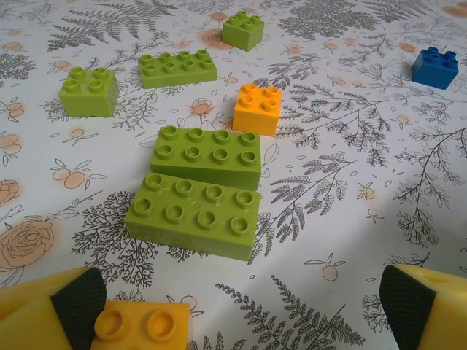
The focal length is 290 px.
(1) Does the blue brick @ <435, 69> lie within pixel columns width / 2 to width?
A: yes B: no
Solution: A
(2) After swapping the blue brick @ <435, 69> with the orange brick @ <257, 113>, is the orange brick @ <257, 113> on the left or right side of the blue brick @ <435, 69>, as seen by the camera?
A: left B: right
Solution: B
(3) Sorting items by how far they are from the camera, closest first, does the blue brick @ <435, 69> come after the lime brick @ <184, 213>?
A: yes B: no
Solution: A
(4) If the photo were rotated 90 degrees counterclockwise, would the lime brick @ <184, 213> appear below or above the orange brick @ <257, 113>?
A: above B: below
Solution: B
(5) Which side of the photo, top or bottom, should a crop start from so that the blue brick @ <435, 69> disappears before the dark green lego brick @ <221, 157>?
A: top B: bottom
Solution: A
(6) In a top-to-bottom list of what's in the photo, would the dark green lego brick @ <221, 157> be placed ahead of the blue brick @ <435, 69>?
A: yes B: no
Solution: B
